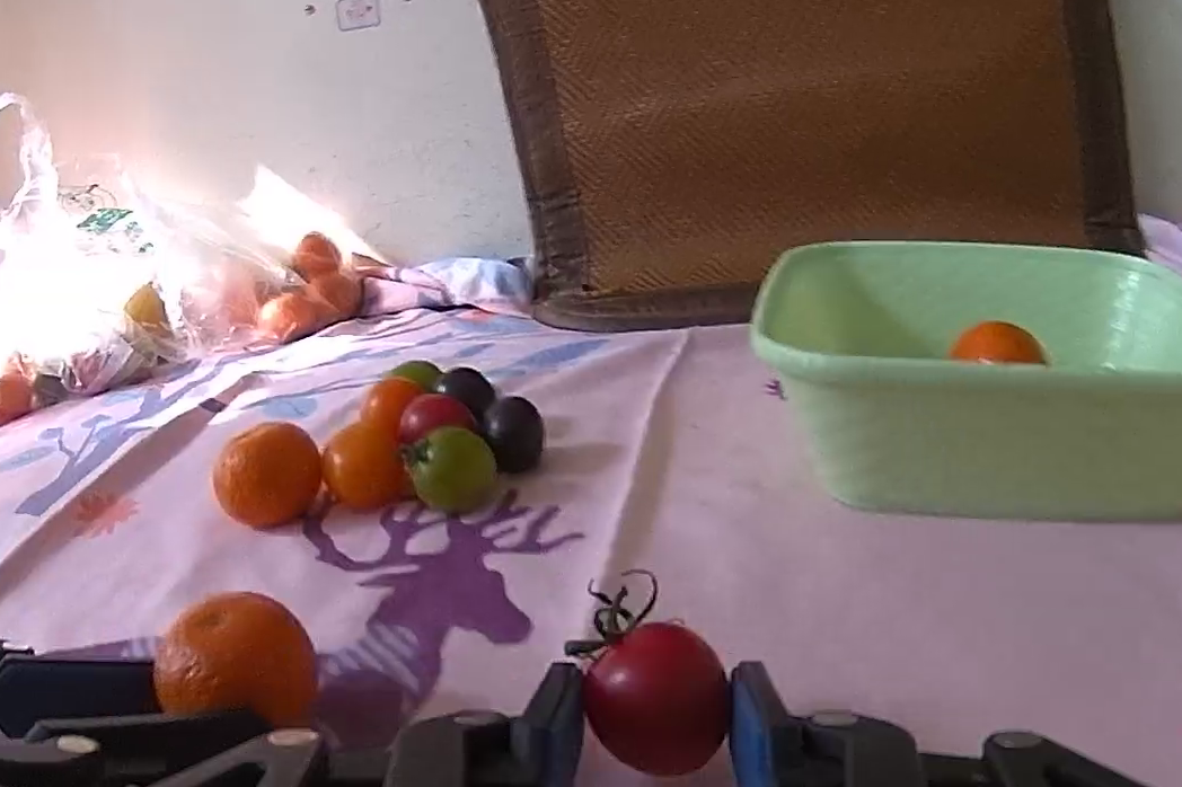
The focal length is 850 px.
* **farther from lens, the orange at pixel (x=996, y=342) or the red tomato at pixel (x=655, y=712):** orange
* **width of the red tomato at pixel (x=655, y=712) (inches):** 0.9
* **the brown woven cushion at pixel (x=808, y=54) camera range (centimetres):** 45.1
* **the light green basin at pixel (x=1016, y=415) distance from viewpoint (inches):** 8.4
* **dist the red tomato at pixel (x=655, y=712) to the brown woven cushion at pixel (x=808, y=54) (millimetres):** 445
